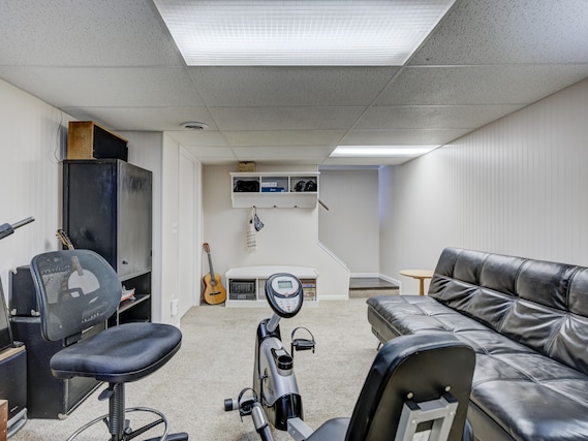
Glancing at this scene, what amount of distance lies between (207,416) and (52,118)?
8.26ft

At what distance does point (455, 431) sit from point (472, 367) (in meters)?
0.15

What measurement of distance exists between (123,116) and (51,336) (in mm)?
1995

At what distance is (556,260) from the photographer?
7.20 ft

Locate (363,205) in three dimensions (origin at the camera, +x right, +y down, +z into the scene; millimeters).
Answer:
(1405, -319, 6033)

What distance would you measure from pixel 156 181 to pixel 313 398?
2465 millimetres

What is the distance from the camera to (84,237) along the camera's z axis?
2.32 metres

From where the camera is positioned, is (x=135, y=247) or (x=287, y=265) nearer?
(x=135, y=247)

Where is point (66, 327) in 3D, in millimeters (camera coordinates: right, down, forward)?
(-1001, 472, 1266)

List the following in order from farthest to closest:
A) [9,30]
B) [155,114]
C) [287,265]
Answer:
1. [287,265]
2. [155,114]
3. [9,30]

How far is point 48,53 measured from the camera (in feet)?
5.14

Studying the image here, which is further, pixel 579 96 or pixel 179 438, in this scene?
pixel 579 96

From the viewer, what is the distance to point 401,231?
4831mm

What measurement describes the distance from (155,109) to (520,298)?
123 inches

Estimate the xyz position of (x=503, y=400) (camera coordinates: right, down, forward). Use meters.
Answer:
(0.90, 0.77, 1.28)

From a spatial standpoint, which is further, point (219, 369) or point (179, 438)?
point (219, 369)

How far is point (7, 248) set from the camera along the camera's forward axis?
1.88 metres

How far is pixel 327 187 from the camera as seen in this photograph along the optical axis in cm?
608

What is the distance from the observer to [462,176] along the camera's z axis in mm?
3252

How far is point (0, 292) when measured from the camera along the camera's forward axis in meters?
1.72

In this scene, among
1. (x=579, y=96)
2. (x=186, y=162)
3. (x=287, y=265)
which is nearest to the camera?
(x=579, y=96)

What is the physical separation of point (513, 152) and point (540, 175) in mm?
342

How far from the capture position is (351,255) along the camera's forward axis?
5.99 m
